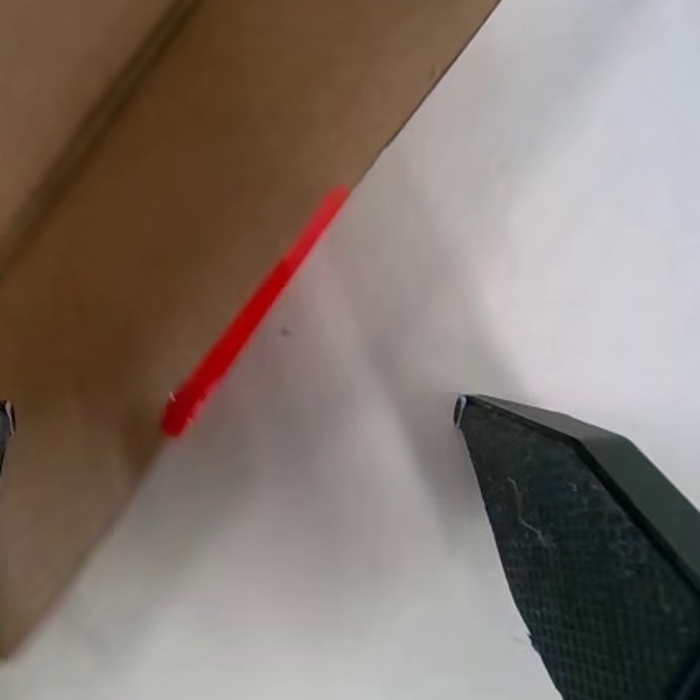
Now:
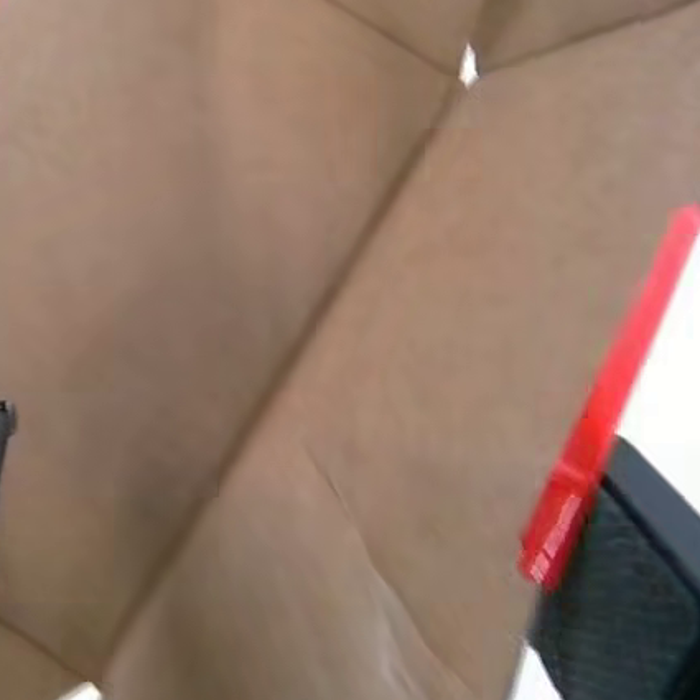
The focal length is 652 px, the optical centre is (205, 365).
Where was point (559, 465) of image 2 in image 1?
moved
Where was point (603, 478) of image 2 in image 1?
on the gripper
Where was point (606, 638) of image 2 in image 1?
on the gripper
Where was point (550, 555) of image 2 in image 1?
moved
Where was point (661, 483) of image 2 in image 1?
on the gripper
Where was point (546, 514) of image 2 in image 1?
moved
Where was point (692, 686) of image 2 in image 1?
on the gripper
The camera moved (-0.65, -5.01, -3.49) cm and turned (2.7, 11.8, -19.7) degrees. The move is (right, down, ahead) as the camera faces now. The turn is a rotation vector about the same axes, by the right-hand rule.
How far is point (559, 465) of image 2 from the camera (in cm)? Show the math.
In image 1: it moved, so can't triangulate
Depth: about 7.2 cm
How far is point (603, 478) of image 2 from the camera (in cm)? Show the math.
In image 1: it moves with the camera, so can't triangulate
Depth: about 7.0 cm
